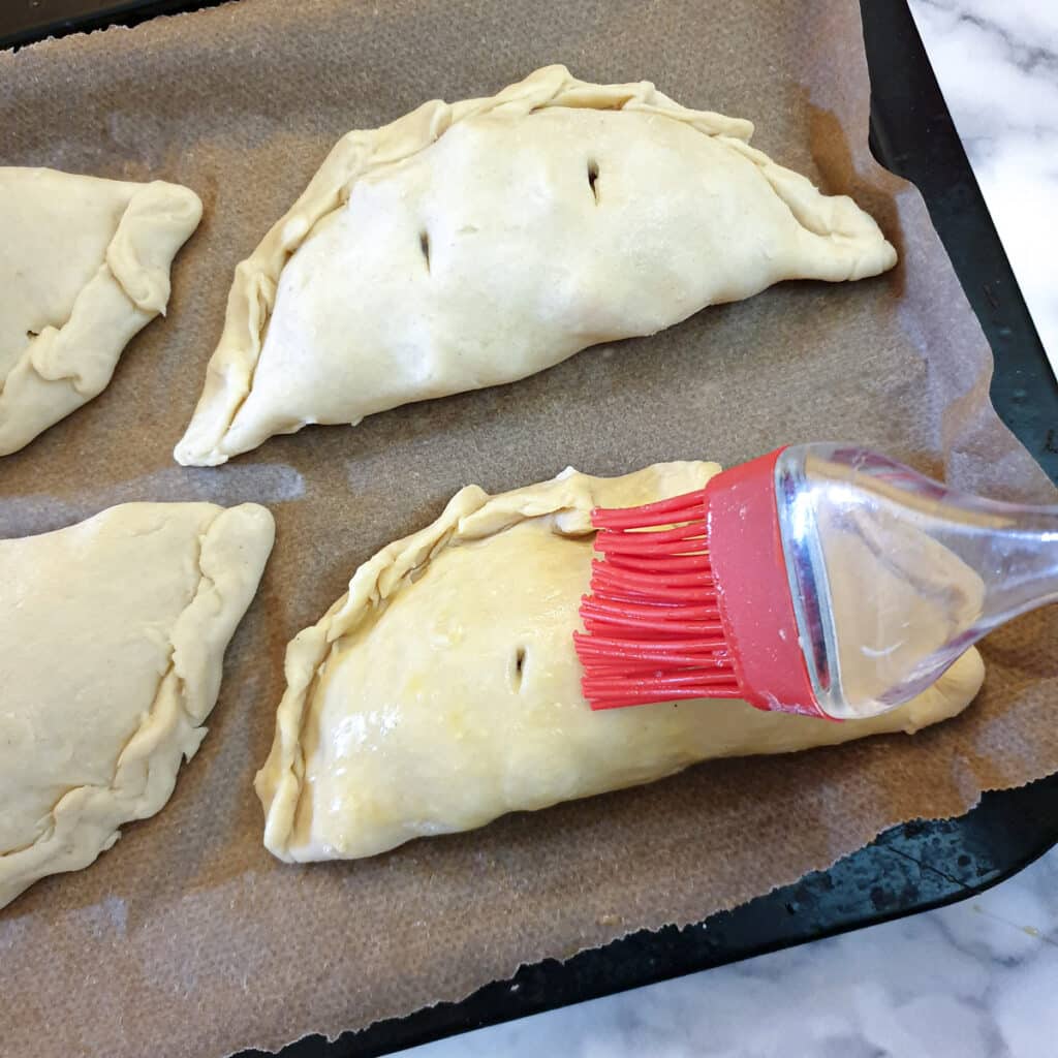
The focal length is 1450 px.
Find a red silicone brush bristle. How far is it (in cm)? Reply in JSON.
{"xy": [654, 609], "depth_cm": 30.5}
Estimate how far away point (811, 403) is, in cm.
36.6
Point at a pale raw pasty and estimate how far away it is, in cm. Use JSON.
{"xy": [494, 685], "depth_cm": 32.5}
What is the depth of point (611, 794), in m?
0.340
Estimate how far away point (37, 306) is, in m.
0.368
